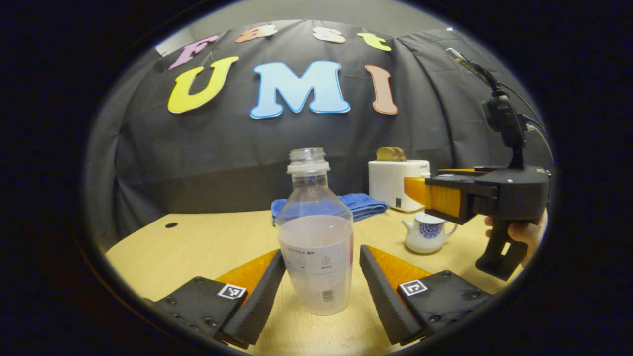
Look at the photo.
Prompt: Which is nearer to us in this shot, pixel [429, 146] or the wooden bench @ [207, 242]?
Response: The wooden bench @ [207, 242]

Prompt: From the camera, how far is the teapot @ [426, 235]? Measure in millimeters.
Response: 214 millimeters

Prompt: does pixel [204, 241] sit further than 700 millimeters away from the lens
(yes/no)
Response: No

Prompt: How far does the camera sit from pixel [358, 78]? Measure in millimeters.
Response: 522 millimeters

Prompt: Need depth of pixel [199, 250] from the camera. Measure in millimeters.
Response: 272 millimeters

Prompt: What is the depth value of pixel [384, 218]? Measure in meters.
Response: 0.425 meters

